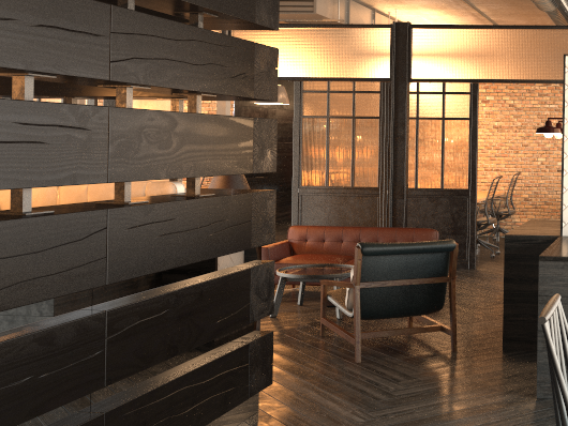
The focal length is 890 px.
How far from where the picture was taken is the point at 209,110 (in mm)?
15722

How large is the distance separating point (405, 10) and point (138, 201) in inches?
295

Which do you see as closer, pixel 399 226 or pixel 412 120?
pixel 399 226

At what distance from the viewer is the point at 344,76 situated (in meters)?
9.79

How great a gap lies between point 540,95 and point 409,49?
4861mm

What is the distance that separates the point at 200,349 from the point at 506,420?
1.57 metres

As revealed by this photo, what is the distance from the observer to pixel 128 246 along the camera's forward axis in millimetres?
3929

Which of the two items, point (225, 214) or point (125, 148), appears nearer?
point (125, 148)

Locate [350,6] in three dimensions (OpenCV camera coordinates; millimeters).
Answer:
(693, -2277, 10106)

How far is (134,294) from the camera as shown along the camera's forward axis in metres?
4.10

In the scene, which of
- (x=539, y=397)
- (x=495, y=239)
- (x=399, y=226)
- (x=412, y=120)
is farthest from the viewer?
(x=495, y=239)

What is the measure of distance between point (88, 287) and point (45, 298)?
0.75ft

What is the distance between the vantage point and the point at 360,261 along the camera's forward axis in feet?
20.3

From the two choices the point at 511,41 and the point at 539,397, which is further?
the point at 511,41

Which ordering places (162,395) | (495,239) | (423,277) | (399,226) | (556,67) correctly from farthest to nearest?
(495,239)
(399,226)
(556,67)
(423,277)
(162,395)

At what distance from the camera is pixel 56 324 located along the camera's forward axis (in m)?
3.58

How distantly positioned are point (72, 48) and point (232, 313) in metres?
1.70

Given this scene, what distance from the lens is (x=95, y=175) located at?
12.2 ft

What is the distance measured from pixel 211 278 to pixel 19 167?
4.61 feet

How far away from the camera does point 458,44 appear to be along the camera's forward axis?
9285 mm

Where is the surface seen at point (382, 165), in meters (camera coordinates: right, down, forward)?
(1.11, -0.55, 10.76)

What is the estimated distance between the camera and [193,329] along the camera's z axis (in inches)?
174

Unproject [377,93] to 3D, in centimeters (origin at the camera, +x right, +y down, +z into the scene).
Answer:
(105, -140, 1075)
